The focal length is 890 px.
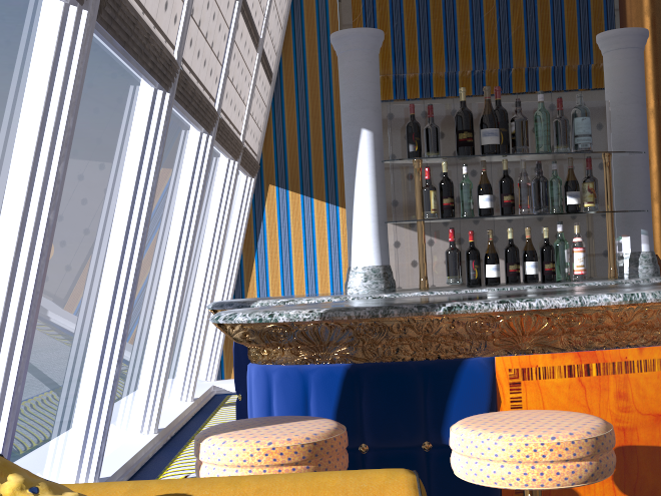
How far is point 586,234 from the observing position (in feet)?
13.3

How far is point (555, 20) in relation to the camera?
9095mm

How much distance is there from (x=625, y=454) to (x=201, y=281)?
5.46 meters

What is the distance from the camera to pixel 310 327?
2.53 metres

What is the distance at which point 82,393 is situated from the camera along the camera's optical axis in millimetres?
6947

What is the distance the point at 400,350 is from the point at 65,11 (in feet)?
5.70

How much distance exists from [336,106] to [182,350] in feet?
16.5

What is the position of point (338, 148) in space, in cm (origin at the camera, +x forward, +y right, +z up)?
(922, 8, 102)

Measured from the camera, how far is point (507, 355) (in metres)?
2.57

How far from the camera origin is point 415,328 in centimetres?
250

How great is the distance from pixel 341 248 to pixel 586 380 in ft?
21.9

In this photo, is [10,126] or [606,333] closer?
[606,333]

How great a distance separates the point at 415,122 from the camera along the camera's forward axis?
3.84 metres

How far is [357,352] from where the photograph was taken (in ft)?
8.40

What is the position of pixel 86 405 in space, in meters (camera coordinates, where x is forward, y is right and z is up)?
(4.65, -1.28, -0.83)

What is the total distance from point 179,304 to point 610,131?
10.8ft

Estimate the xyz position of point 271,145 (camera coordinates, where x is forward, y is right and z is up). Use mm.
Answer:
(9232, -608, 1056)

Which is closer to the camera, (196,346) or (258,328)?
(258,328)

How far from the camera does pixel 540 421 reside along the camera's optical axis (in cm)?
211

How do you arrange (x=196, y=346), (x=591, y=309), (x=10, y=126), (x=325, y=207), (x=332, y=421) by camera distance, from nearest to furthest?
(x=332, y=421) → (x=591, y=309) → (x=196, y=346) → (x=325, y=207) → (x=10, y=126)

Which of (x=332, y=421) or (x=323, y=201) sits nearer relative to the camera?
(x=332, y=421)

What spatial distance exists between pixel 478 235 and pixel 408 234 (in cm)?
32

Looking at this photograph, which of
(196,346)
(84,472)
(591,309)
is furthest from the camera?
(196,346)
